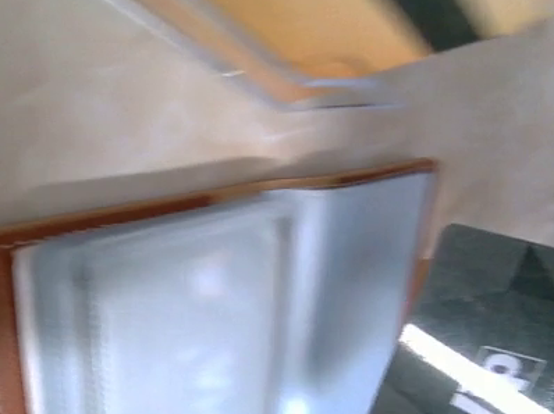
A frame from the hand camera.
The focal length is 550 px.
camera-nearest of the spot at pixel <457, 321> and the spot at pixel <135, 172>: the spot at pixel <135, 172>
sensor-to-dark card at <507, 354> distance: 136 millimetres
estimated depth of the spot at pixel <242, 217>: 126 millimetres
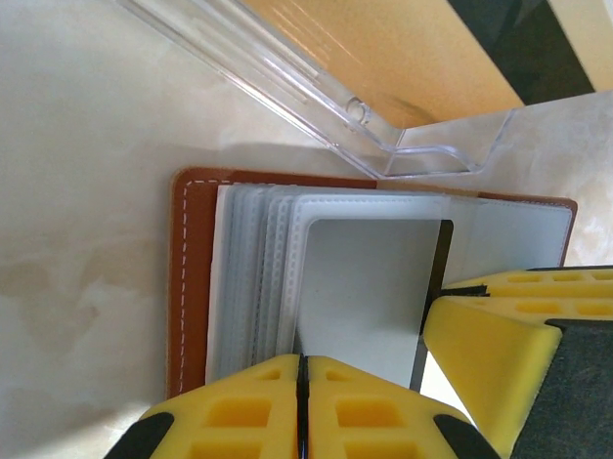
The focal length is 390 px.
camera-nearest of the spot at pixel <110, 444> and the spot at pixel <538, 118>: the spot at pixel <110, 444>
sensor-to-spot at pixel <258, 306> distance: 87 millimetres
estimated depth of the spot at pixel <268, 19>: 86 millimetres
